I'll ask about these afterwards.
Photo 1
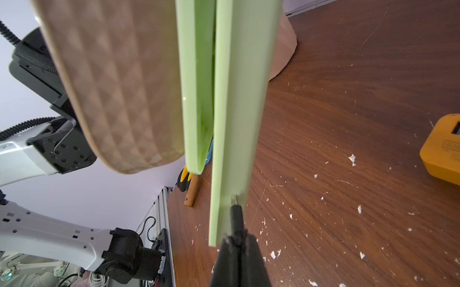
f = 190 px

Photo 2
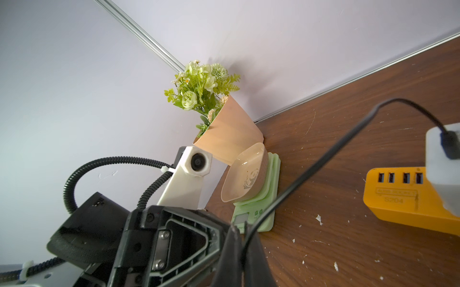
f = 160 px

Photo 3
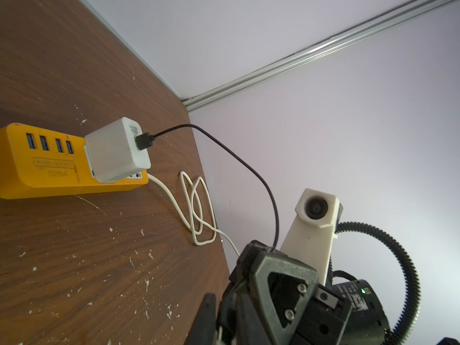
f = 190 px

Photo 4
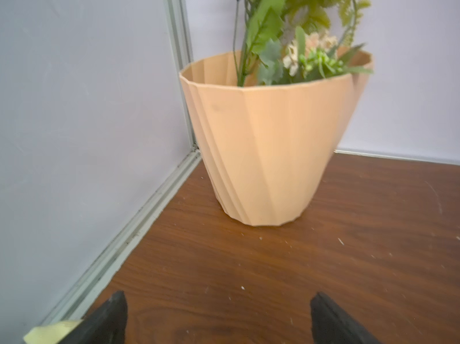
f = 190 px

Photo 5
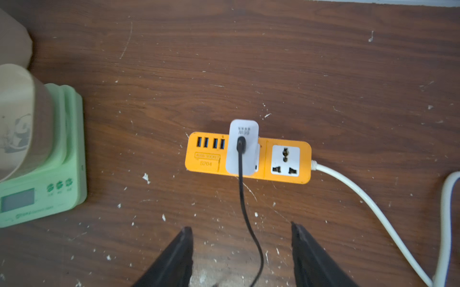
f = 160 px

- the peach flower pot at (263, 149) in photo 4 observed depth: 180mm
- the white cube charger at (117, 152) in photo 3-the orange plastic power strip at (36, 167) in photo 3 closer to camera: the orange plastic power strip
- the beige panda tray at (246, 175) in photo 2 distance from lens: 419mm
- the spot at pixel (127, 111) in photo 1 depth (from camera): 81mm
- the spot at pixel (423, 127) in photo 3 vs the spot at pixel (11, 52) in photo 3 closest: the spot at pixel (11, 52) in photo 3
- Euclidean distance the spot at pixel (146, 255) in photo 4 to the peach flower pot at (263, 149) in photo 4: 204mm
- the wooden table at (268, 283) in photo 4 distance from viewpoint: 215mm
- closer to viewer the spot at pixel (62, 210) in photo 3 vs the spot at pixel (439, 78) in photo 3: the spot at pixel (62, 210) in photo 3
